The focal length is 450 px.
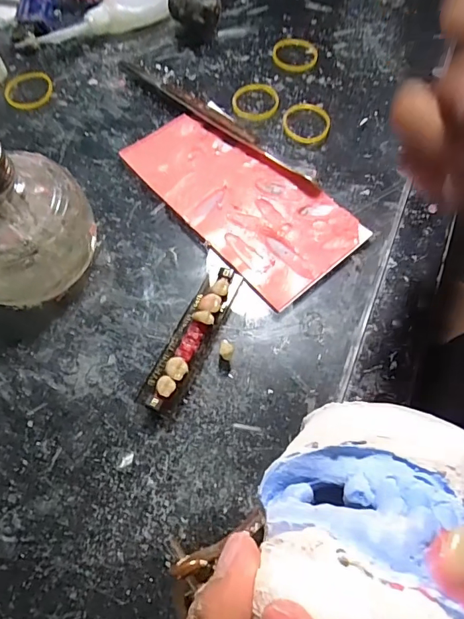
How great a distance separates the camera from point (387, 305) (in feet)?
0.805

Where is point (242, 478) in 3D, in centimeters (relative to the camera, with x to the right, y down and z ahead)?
(0.5, 7.8, 20.6)

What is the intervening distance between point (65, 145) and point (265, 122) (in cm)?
13.2

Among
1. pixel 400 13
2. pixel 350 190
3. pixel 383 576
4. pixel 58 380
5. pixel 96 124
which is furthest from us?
pixel 400 13

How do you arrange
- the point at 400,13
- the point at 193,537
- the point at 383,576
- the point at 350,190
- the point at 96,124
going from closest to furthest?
the point at 383,576, the point at 193,537, the point at 350,190, the point at 96,124, the point at 400,13

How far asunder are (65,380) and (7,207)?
0.086m

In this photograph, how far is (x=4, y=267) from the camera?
0.673ft

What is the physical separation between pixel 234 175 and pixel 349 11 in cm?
19.5

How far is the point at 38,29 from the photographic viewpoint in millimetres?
326

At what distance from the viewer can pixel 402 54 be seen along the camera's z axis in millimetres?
330

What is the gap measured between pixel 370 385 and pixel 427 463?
3.94 inches

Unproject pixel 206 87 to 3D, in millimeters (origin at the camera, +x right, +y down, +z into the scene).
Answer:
(-18, -158, 317)

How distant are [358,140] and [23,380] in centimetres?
24.7

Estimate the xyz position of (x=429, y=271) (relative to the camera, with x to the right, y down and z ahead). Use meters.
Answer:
(0.112, -0.022, 0.253)

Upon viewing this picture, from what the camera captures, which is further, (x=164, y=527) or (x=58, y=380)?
(x=58, y=380)

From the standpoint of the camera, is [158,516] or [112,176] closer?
[158,516]

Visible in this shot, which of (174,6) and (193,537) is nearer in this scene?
(193,537)

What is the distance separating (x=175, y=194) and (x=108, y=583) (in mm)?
202

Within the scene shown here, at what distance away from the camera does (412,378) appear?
0.227 meters

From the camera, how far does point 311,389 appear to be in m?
0.222

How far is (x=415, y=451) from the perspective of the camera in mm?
131

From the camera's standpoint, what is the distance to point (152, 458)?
0.211m

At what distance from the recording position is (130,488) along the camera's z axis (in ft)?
0.673
